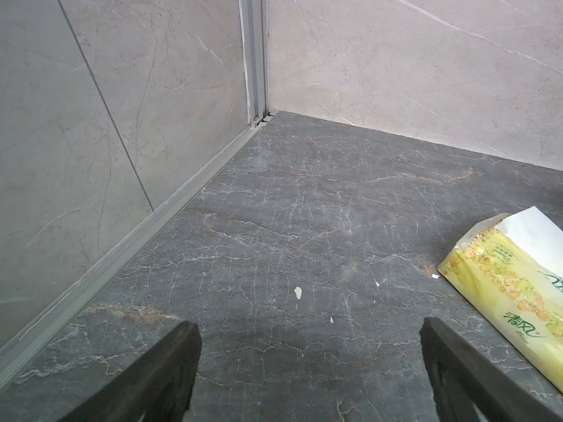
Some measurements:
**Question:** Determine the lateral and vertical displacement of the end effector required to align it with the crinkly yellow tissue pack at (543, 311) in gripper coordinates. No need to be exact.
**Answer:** 16 centimetres right, 5 centimetres down

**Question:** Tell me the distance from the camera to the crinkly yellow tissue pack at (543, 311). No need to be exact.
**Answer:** 16 centimetres

